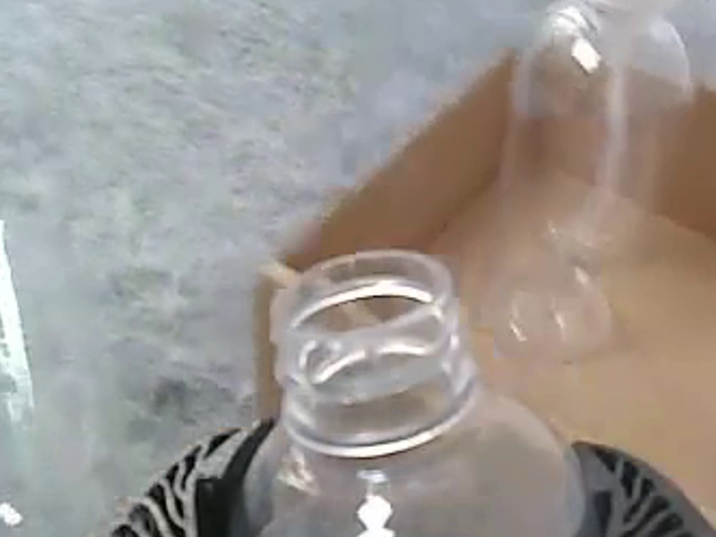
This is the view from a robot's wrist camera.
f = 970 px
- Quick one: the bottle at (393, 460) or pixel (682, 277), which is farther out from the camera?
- pixel (682, 277)
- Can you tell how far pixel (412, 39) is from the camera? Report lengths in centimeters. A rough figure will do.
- 41 centimeters
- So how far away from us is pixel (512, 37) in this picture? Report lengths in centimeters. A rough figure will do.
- 41 centimeters
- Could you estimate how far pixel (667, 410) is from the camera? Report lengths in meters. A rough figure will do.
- 0.27 meters
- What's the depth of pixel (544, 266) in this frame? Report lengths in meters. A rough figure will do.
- 0.31 meters
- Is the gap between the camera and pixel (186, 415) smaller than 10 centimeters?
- no
